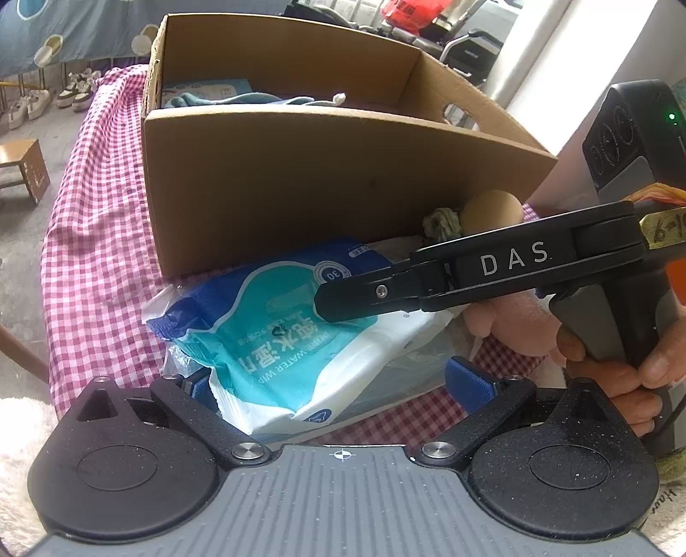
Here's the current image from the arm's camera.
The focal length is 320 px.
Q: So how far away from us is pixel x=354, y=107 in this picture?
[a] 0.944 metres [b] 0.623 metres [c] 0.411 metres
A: [c]
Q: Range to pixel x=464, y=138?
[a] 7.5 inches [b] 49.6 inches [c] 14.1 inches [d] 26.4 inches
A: [a]
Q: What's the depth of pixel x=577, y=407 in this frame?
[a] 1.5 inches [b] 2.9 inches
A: [b]
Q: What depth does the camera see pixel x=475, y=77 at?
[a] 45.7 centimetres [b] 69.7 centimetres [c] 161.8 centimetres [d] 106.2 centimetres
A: [d]
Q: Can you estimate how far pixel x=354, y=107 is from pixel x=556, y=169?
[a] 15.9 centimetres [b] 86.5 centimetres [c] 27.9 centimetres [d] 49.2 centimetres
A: [b]
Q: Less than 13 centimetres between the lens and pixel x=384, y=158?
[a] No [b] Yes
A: [a]
